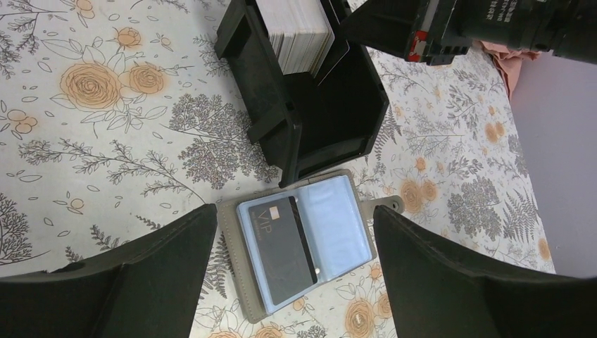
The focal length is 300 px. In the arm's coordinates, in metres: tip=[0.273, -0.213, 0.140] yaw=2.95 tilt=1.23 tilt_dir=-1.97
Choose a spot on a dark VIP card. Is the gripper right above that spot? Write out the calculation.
Dark VIP card: at (284, 255)
Going straight down, the gripper lands at: (217, 232)
Gap right in the image ≈ 0.057 m
Gap up in the image ≈ -0.017 m
Image right, in the arm's axes = (cos(yaw), sin(yaw)) = (cos(2.95), sin(2.95)) = (-0.982, 0.190)
Image up, in the arm's axes = (-sin(yaw), cos(yaw)) = (-0.190, -0.982)
Move = gap right × image right + gap up × image up = 0.057 × (-0.982, 0.190) + (-0.017) × (-0.190, -0.982) = (-0.053, 0.028) m
New position = tip + move = (0.273, -0.213) + (-0.053, 0.028) = (0.220, -0.185) m
Distance to move = √((-0.053)² + 0.028²) = 0.060 m
Lined up (within 0.02 m)? 0.060 ≥ 0.02, so no
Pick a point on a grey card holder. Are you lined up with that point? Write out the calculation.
Grey card holder: at (251, 295)
Going straight down, the gripper lands at: (217, 232)
Gap right in the image ≈ 0.030 m
Gap up in the image ≈ -0.050 m
Image right, in the arm's axes = (cos(yaw), sin(yaw)) = (cos(2.95), sin(2.95)) = (-0.982, 0.190)
Image up, in the arm's axes = (-sin(yaw), cos(yaw)) = (-0.190, -0.982)
Move = gap right × image right + gap up × image up = 0.030 × (-0.982, 0.190) + (-0.050) × (-0.190, -0.982) = (-0.020, 0.055) m
New position = tip + move = (0.273, -0.213) + (-0.020, 0.055) = (0.253, -0.158) m
Distance to move = √((-0.020)² + 0.055²) = 0.059 m
Lined up (within 0.02 m)? 0.059 ≥ 0.02, so no
